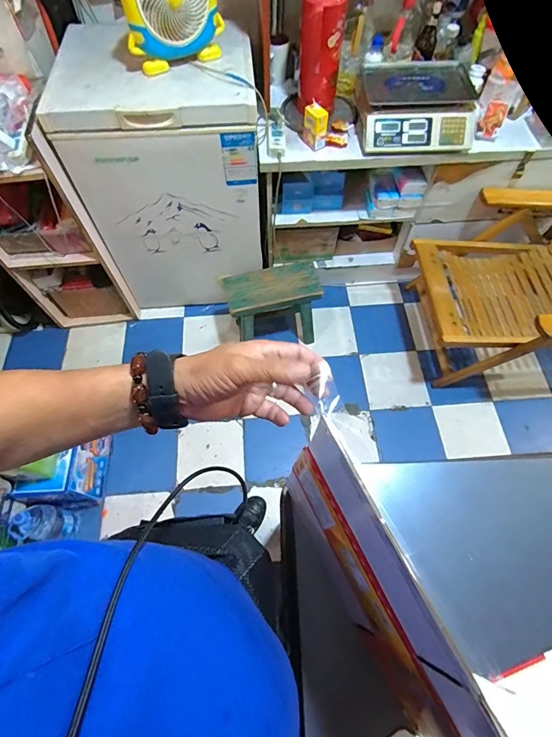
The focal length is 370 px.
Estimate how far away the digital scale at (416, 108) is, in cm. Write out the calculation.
Opposite edges: (356, 108), (476, 108)
Real size: about 39.1 cm
Size in the image = 476 - 356 = 120 px
Distance from the camera = focal length * real size / size in the image = 370 * 39.1 / 120 = 120.6 cm
